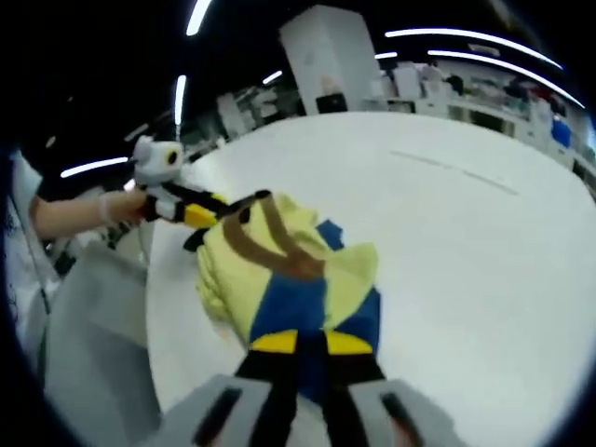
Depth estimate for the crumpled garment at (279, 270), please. 14.7 cm.
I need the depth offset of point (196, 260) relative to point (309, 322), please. 15.4 cm.
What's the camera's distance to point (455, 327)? 11.3 cm.
